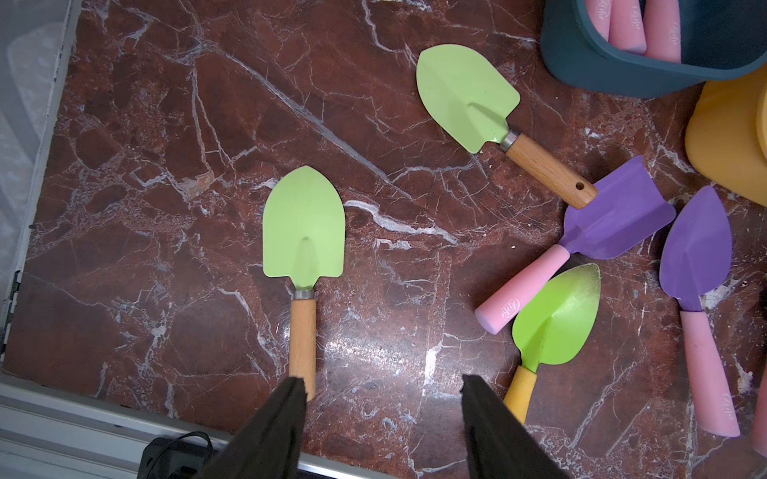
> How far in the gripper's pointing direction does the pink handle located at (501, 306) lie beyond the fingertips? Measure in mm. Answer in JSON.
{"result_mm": 124}
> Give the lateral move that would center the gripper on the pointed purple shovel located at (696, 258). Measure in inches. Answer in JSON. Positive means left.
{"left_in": -12.3}
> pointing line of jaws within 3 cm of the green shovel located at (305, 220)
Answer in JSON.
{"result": false}
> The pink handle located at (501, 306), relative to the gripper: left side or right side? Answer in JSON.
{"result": "right"}
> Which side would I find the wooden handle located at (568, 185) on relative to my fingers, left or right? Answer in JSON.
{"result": "right"}
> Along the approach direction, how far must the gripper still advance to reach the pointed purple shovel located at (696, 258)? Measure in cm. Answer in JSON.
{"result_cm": 16.7}
